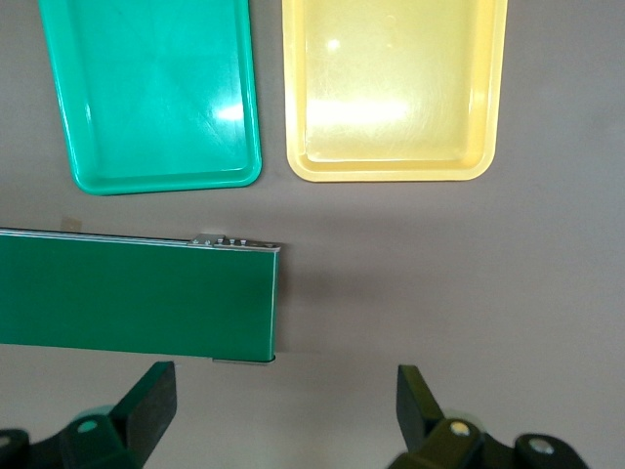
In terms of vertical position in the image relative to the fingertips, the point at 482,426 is further down.
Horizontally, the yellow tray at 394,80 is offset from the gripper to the right.
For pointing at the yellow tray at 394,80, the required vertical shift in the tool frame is up.
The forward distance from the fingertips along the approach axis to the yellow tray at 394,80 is 34.9 cm.
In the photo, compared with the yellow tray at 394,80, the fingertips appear lower.
